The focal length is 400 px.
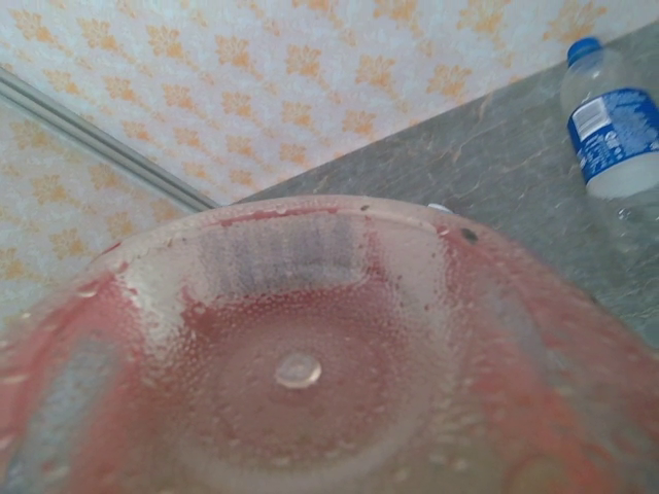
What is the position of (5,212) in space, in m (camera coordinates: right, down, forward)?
(-0.505, -0.048, 0.613)

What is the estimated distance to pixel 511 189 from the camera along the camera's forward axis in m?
0.422

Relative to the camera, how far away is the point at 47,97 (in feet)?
2.174

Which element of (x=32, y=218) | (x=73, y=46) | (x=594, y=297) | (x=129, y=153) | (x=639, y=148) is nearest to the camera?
(x=639, y=148)

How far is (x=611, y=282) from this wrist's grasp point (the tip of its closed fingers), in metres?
0.322

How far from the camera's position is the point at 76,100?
66.3 centimetres

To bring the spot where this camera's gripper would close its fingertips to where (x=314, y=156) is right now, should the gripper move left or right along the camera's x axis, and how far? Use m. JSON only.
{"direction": "left", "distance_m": 0.033}

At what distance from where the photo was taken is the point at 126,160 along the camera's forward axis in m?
0.751

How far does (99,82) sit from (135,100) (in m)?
0.054

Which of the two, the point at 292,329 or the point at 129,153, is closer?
the point at 292,329

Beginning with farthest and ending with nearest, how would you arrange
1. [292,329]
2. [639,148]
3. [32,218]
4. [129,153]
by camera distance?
[129,153]
[32,218]
[639,148]
[292,329]

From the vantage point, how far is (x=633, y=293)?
31.0 centimetres

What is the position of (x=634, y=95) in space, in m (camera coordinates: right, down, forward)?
(0.250, -0.124, 0.332)

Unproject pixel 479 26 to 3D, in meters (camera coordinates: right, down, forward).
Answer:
(0.162, -0.242, 0.444)

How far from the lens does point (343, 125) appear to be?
0.610m

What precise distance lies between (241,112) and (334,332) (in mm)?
567

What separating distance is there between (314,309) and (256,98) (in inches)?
20.81

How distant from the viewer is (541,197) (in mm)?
397

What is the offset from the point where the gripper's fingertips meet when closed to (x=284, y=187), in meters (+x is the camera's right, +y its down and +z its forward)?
(-0.089, -0.136, 0.633)

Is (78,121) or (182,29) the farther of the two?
(78,121)

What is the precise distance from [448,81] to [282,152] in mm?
299

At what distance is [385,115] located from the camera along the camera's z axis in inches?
22.81

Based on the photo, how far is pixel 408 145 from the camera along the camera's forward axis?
22.06 inches

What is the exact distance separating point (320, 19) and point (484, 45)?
193mm

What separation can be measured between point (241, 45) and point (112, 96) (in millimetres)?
266
